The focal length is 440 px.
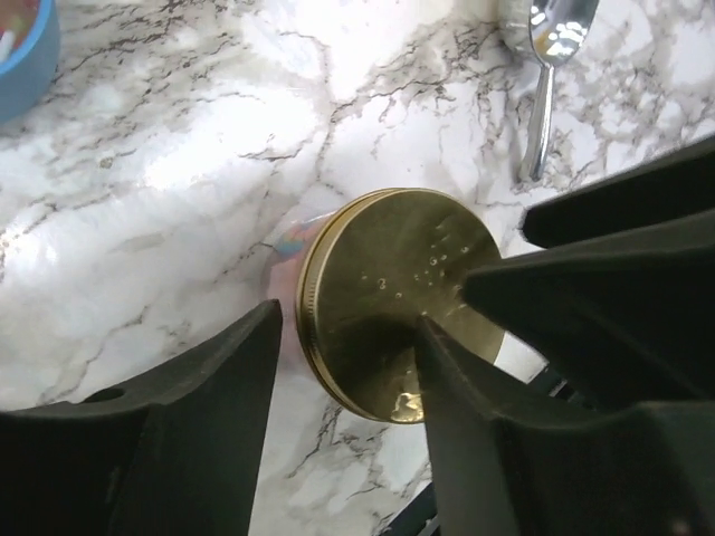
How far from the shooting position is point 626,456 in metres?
0.036

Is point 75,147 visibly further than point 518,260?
Yes

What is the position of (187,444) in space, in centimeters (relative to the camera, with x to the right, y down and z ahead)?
(-2.9, 2.9, 7.4)

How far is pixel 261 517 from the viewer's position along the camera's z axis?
19.4cm

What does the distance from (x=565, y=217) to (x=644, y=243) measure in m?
0.063

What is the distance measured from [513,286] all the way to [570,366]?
0.091 feet

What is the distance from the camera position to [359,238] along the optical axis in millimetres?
139

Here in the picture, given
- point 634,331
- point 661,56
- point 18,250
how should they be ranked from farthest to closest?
point 661,56, point 18,250, point 634,331

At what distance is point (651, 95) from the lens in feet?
1.153

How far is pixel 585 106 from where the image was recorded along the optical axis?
308mm

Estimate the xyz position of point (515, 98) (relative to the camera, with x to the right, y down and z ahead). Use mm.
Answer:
(97, -109, 272)

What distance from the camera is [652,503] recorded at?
0.034m

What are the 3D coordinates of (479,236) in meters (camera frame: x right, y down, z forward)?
(0.044, -0.014, 0.162)

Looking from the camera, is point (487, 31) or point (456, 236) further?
point (487, 31)

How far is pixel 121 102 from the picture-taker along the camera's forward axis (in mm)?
165

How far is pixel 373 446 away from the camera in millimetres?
223

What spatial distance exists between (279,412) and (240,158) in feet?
0.374

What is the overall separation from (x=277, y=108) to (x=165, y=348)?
0.114 metres

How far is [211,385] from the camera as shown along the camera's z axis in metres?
0.086

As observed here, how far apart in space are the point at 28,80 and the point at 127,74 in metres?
0.044

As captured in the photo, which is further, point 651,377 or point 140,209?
point 140,209

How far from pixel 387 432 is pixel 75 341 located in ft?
0.487

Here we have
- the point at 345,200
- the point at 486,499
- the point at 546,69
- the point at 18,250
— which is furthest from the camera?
the point at 546,69
